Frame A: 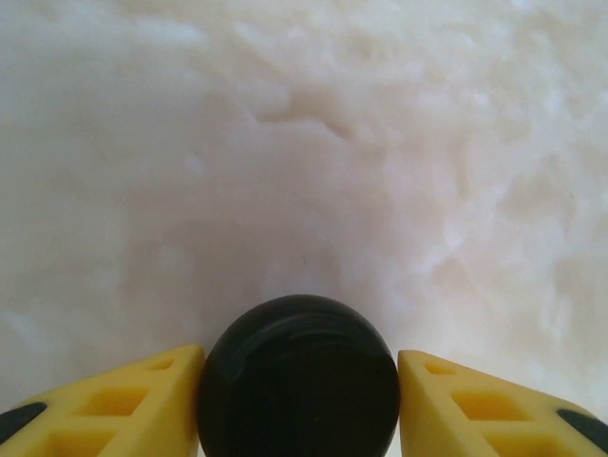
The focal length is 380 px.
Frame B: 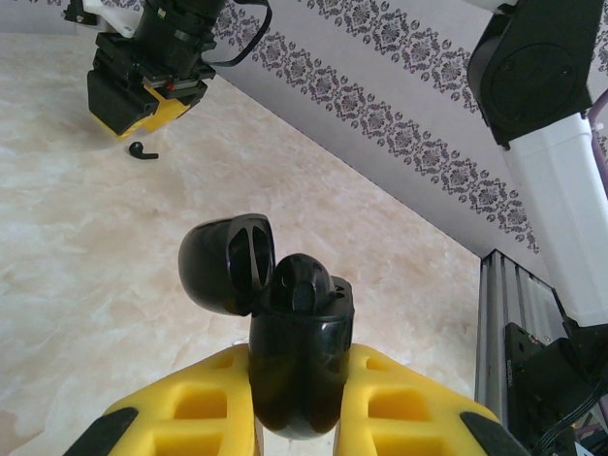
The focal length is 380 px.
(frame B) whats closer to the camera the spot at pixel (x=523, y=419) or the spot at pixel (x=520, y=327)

spot at pixel (x=523, y=419)

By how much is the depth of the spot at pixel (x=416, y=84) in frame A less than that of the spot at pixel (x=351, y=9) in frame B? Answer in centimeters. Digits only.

53.0

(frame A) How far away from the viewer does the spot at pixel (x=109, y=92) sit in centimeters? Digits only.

9.2

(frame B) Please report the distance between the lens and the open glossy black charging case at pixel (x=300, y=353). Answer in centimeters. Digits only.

6.8

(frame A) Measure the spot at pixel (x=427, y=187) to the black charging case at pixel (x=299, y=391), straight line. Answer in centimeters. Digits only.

7.2

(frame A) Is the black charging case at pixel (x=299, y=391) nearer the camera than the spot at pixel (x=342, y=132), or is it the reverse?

black charging case at pixel (x=299, y=391)

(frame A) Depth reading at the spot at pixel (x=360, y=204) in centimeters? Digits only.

10.9

